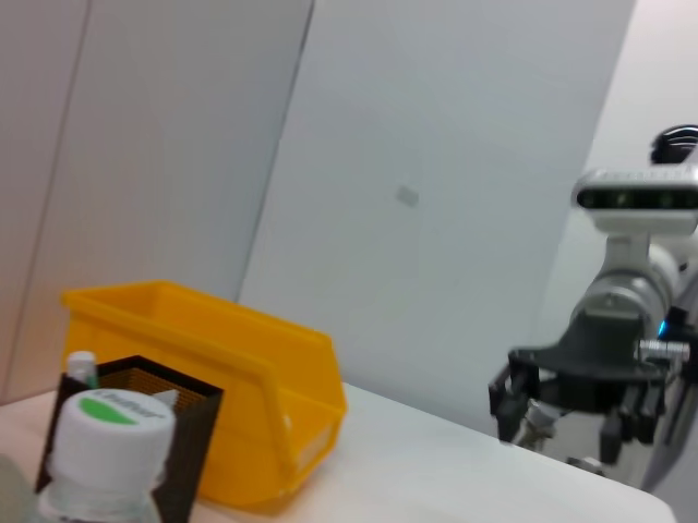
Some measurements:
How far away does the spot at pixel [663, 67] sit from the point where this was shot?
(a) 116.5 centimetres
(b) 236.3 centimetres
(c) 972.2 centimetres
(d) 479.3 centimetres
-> b
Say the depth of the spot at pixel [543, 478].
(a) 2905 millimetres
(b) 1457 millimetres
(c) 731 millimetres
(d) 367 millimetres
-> c
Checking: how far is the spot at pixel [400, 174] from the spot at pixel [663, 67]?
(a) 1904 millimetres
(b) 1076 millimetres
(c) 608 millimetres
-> a
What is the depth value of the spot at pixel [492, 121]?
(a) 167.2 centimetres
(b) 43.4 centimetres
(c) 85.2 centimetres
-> c
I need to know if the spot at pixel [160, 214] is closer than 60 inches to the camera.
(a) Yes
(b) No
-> a
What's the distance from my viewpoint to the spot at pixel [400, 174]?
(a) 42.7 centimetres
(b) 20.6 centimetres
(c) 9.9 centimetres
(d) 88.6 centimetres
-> d
